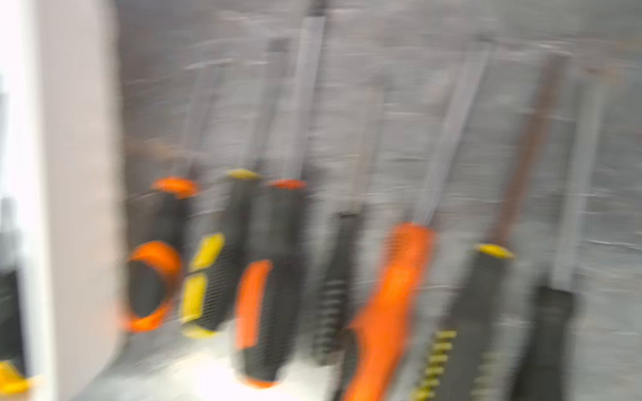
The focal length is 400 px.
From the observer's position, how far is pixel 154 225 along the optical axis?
0.728 feet

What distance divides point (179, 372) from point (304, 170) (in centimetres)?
13.2

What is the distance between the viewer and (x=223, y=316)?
0.213 metres

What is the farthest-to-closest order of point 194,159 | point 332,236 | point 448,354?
point 194,159 > point 332,236 > point 448,354

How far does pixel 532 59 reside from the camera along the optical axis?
8.08 inches

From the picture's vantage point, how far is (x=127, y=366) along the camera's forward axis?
0.242m

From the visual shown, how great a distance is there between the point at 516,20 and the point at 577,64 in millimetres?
37

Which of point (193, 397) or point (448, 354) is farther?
point (193, 397)

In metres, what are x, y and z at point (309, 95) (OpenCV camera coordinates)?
(-0.006, -0.054, 0.227)

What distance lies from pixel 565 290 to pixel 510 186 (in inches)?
2.15

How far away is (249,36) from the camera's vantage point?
235 millimetres

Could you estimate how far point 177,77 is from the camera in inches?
9.57

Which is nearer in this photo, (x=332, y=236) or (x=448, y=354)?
(x=448, y=354)

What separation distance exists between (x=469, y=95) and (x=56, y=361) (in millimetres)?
231

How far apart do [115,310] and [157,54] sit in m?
0.142

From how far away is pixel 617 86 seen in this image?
0.198 meters

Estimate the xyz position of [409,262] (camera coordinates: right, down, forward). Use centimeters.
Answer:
(4.3, 2.7, 19.2)

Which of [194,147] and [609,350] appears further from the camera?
[194,147]

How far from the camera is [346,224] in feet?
0.703

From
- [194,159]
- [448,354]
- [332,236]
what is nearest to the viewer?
[448,354]

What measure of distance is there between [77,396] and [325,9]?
0.853ft

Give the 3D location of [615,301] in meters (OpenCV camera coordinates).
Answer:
(0.144, 0.046, 0.194)

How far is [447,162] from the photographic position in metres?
0.212
